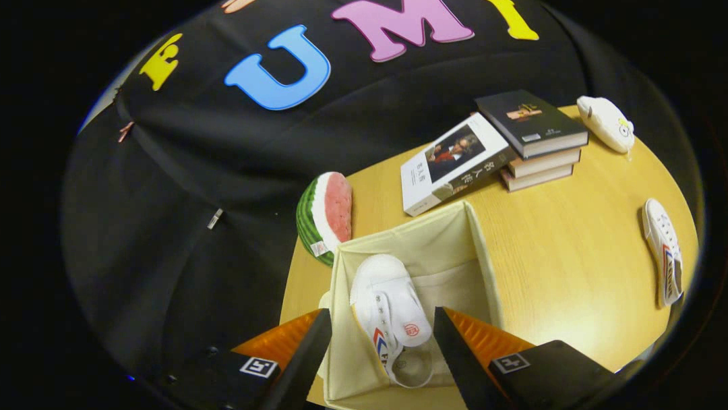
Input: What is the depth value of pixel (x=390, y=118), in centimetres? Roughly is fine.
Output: Approximately 68 centimetres.
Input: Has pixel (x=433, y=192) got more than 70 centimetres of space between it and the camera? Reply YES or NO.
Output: NO
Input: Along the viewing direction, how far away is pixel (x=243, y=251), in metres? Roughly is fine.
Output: Somewhere near 0.85 metres.
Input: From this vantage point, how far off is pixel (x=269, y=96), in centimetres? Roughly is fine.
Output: Estimated at 60 centimetres.
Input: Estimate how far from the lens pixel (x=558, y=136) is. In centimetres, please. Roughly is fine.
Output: 27 centimetres.
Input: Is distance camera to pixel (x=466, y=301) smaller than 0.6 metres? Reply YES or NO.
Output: YES
